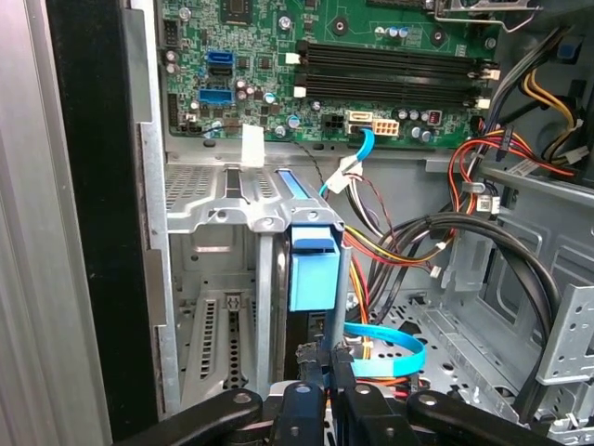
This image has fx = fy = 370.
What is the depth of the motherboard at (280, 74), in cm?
26.5
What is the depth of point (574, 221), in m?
0.219
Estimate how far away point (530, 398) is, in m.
0.225
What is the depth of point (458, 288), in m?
0.299
